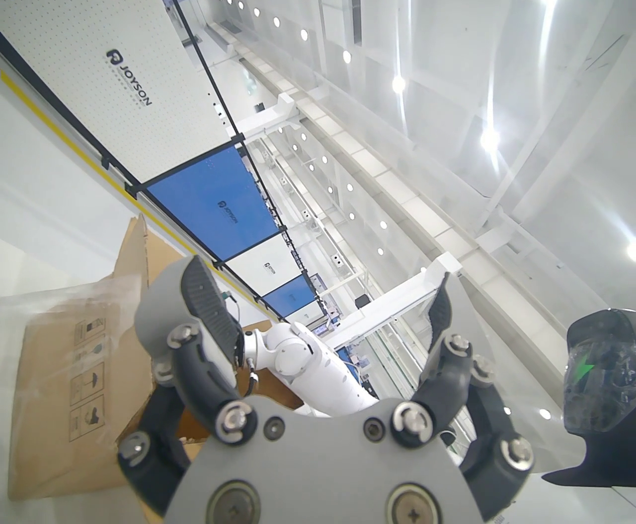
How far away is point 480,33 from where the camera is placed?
3.23 meters

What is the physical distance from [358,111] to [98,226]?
21.446ft

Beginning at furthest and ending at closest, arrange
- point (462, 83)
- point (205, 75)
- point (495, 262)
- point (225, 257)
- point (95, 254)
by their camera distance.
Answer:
point (495, 262)
point (462, 83)
point (225, 257)
point (205, 75)
point (95, 254)

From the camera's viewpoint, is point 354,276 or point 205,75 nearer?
point 205,75

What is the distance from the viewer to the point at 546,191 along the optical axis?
3.71m

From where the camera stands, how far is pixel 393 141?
582.2 cm

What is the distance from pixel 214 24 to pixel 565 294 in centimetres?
1287.9

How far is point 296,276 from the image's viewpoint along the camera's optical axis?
4.54 m

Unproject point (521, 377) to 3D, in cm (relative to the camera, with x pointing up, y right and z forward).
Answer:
(-252.0, 430.7, 490.3)

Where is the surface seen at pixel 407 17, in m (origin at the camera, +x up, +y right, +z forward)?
(4.452, 1.502, 3.967)

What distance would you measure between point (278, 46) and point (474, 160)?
737.0 centimetres

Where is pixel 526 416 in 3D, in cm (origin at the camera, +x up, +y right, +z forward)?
(-350.2, 459.1, 498.2)

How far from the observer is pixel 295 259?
4.17 metres

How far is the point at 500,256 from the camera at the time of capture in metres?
4.93

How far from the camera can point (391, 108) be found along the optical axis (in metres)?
5.43

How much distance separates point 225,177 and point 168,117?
2.354 ft

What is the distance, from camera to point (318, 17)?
5448mm

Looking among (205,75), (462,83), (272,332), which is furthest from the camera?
(462,83)

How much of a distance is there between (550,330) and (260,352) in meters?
6.05

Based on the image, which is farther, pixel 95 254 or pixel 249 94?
pixel 249 94

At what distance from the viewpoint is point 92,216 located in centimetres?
150.1

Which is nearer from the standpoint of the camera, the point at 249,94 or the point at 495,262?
the point at 495,262

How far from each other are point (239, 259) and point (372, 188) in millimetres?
4651
